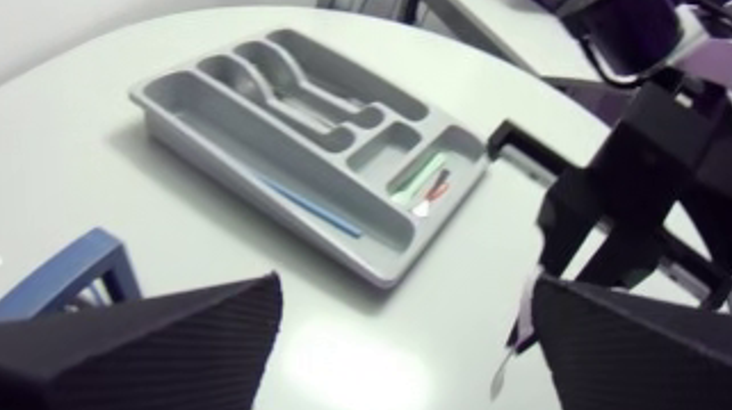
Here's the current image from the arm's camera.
I want to know how far the point at [509, 60] is from the camera.
Answer: I'd estimate 1.024 m.
Any idea how far the point at [324, 201] is from the point at [7, 33]?
Answer: I'd say 0.503 m.
Which of the two, the point at [612, 317] or the point at [7, 33], is further from the camera?
Answer: The point at [7, 33], it's more distant.
Which is the far one, the point at [489, 187] or the point at [295, 374]?
Answer: The point at [489, 187] is further.
In terms of depth, which comes first from the camera: the point at [587, 181] or the point at [324, 201]?
Answer: The closer one is the point at [587, 181].
